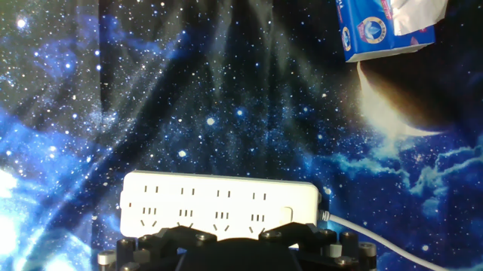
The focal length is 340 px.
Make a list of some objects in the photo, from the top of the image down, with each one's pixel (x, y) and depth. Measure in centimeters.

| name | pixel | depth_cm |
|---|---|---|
| blue tissue pack | [367, 26] | 37.3 |
| white power strip | [225, 208] | 38.4 |

